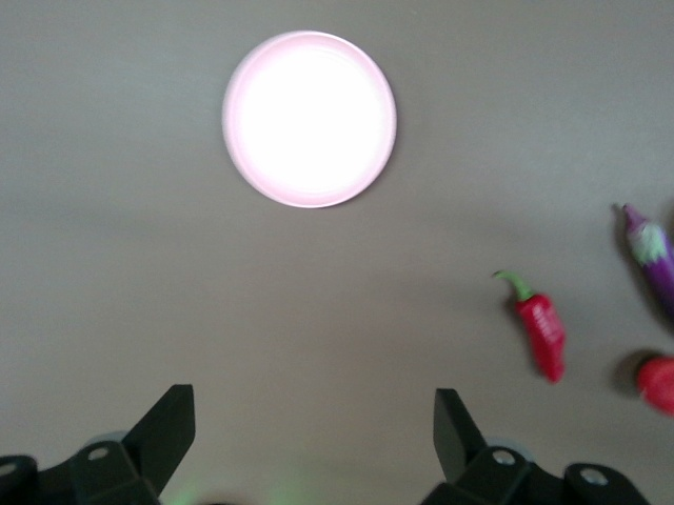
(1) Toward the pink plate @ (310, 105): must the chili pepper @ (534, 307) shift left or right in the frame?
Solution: left
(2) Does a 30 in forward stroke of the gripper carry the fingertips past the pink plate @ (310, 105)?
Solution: yes
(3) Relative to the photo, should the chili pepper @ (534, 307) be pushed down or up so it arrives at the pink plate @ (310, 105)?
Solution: up
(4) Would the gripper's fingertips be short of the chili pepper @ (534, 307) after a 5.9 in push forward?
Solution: yes
